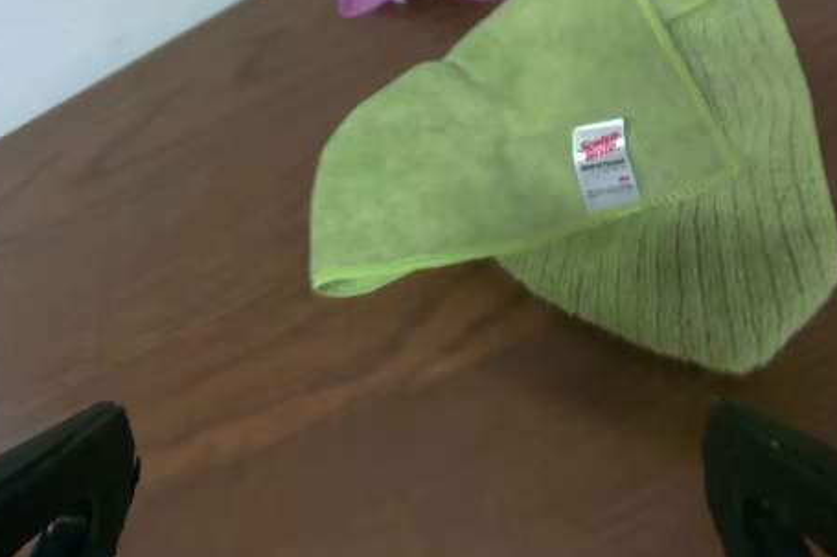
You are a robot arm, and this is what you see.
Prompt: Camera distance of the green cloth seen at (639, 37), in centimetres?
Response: 26.8

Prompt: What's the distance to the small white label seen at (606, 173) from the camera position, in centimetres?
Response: 23.7

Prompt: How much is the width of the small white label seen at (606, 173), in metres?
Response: 0.021

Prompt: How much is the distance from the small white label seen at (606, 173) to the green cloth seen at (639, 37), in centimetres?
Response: 7.6

